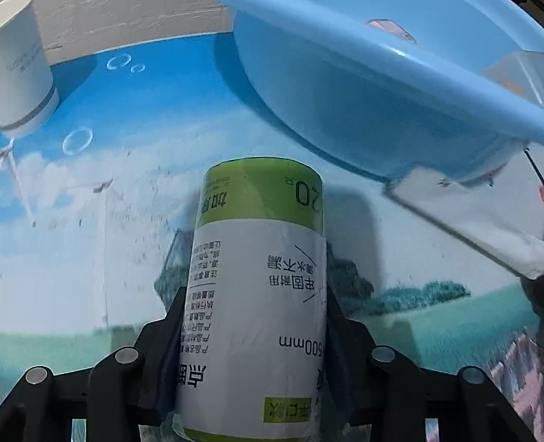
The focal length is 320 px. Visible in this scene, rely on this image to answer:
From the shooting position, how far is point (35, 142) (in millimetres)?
157

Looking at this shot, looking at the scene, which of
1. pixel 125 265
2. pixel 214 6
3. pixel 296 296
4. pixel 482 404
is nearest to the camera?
pixel 482 404

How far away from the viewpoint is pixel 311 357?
8.1 cm

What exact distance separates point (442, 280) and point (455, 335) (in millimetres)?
29

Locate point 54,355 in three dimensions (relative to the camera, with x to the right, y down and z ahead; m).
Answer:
(-0.096, 0.061, 0.107)

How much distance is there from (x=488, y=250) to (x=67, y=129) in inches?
10.28

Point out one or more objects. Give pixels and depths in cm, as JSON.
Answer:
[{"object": "sachet", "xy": [487, 235], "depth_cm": 14.4}, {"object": "round table", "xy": [61, 225], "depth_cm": 13.5}, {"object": "roll", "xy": [255, 302], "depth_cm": 8.2}]

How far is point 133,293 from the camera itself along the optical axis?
125mm

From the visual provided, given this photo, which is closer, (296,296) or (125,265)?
(296,296)

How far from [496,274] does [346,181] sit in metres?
0.105

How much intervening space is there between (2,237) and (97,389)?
130mm

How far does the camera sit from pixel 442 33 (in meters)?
0.209

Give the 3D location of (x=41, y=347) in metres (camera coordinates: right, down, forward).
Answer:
(-0.104, 0.059, 0.107)

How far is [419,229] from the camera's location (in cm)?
15.3

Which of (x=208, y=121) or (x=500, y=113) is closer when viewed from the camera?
(x=500, y=113)

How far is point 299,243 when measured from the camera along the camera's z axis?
0.094m

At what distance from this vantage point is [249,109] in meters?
0.180

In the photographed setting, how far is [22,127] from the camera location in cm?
15.3
